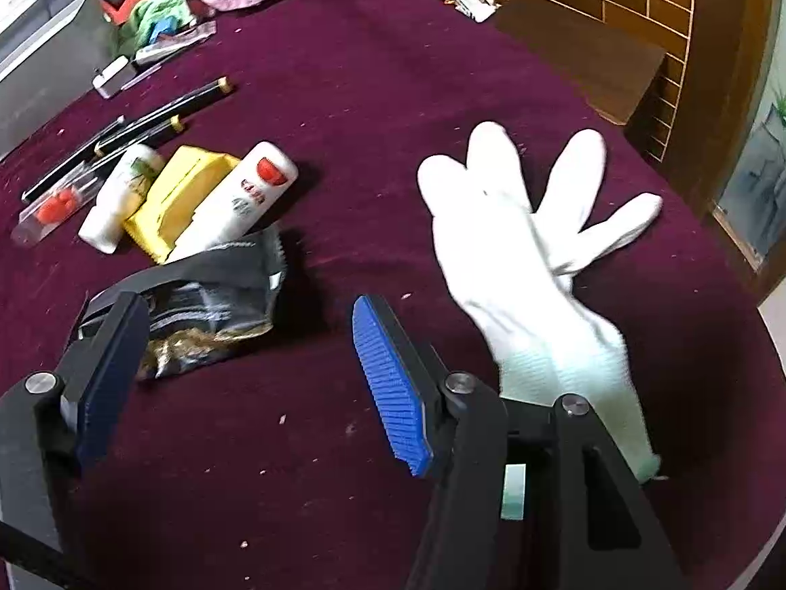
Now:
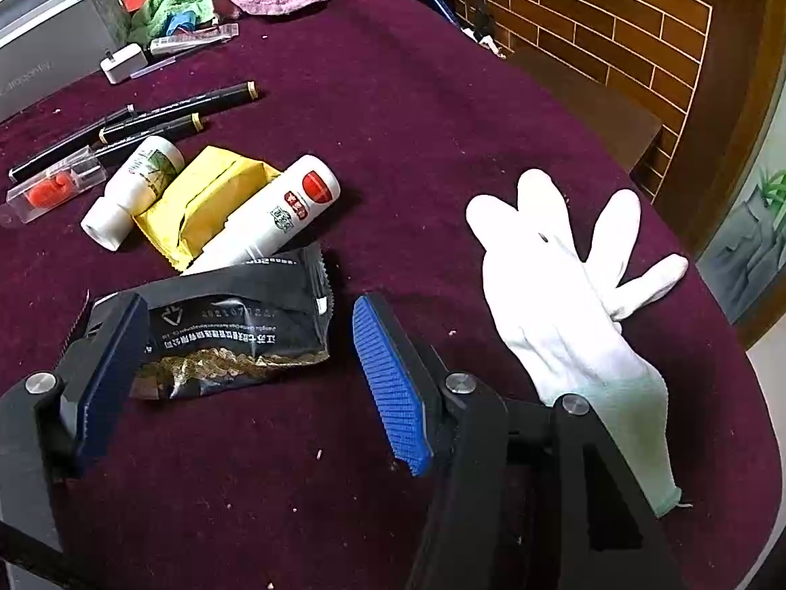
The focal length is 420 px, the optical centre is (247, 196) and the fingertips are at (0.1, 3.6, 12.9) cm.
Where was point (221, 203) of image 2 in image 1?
[190, 197]
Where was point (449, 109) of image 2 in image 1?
[414, 75]
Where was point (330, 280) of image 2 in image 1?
[286, 256]
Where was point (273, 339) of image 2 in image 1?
[228, 315]
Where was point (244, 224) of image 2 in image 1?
[209, 214]
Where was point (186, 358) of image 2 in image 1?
[166, 341]
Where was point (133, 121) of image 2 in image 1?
[123, 131]
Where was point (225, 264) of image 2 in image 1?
[192, 253]
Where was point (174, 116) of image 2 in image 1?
[157, 121]
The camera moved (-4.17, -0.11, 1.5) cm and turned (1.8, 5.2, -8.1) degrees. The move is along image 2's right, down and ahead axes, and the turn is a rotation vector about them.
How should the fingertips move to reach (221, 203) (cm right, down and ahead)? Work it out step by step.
Match in image 1: (190, 197)
Lens distortion: small
Corrected for the turn = (190, 197) rotated by (-1.8, -5.2, 8.1) degrees = (150, 199)
Disparity in x = 150 - 221 = -71 px
Pixels from centre = 150 - 247 = -97 px
Depth = (focal length * move right - pixels from centre * move ahead) / disparity = (420 * (-4.17) - (-97) * 1.5) / (-71) = (-1751.4 - (-145.5)) / (-71) = -1605.9 / (-71) = 22.6 cm
Right of the camera = (x - centre x) * depth / focal length = (221 - 247) * 22.6 / 420 = -1.4 cm
Down from the camera = (y - centre y) * depth / focal length = (203 - 196) * 22.6 / 420 = 0.4 cm
From the fingertips = (right, down, depth) - fingertips = (-1.4, 0.4, 22.6) - (0.1, 3.6, 12.9) = (-1.5, -3.2, 9.7) cm
Between the fingers? no
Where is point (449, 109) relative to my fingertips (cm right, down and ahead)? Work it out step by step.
Match in image 1: (414, 75)
Lens distortion: too large to triangulate
Depth ~ 25.5 cm
Right of the camera ~ 13.6 cm
Down from the camera ~ -5.8 cm
From the fingertips = (right, down, depth) - fingertips = (13.6, -5.8, 25.5) - (0.1, 3.6, 12.9) = (13.5, -9.4, 12.6) cm
Between the fingers? no
